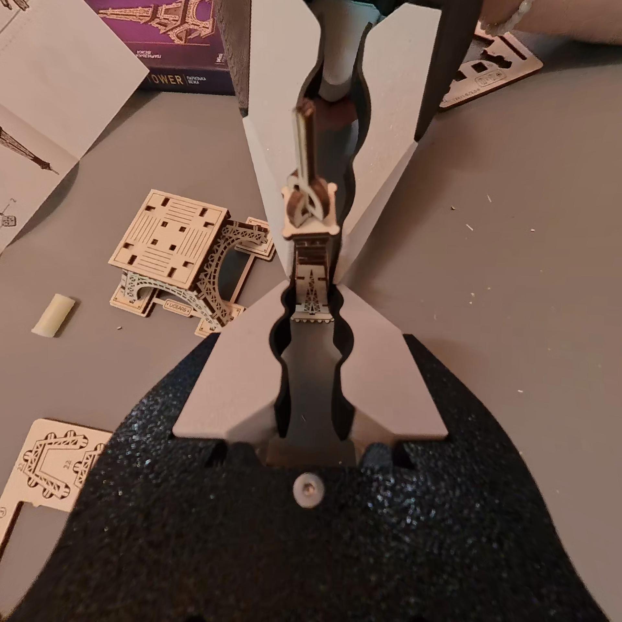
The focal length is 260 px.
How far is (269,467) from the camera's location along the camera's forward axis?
0.054 m

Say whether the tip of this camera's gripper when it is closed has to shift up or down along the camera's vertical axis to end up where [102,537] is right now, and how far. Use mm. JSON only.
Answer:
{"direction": "down", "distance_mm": 55}

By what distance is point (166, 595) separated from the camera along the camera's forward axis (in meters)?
0.038

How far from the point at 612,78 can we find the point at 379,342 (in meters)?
0.294

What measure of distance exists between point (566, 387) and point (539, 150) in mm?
161

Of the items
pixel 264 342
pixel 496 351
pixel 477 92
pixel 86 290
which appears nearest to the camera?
pixel 264 342

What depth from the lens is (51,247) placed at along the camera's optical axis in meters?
0.178

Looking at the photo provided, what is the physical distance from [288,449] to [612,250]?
22.7 cm

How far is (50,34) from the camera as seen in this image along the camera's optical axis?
0.556 feet

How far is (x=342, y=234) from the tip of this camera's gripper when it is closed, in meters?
0.048

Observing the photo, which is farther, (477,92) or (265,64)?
(477,92)

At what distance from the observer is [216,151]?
0.640 ft

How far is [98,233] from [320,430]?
0.196 metres

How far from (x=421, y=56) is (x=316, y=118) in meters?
0.076

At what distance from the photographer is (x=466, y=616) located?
37mm

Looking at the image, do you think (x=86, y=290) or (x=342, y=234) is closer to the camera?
(x=342, y=234)

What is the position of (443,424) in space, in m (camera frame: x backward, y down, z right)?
(-0.066, 0.029, 0.034)

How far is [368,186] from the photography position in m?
0.106

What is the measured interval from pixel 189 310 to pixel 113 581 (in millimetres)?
133

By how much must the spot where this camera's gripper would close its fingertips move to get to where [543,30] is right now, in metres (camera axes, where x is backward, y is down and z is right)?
(-0.027, -0.178, 0.160)

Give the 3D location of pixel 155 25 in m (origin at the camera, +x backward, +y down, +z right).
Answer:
(-0.209, -0.228, -0.124)

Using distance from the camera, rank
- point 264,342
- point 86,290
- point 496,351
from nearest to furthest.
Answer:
point 264,342 → point 496,351 → point 86,290

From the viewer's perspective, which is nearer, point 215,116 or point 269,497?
point 269,497

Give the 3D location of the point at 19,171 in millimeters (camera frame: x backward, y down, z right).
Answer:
(-171, -92, -191)

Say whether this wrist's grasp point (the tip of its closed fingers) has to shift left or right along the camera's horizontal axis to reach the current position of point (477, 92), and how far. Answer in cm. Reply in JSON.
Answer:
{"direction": "right", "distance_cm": 12.3}

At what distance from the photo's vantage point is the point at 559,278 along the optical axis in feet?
0.515

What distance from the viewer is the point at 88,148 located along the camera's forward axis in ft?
0.657
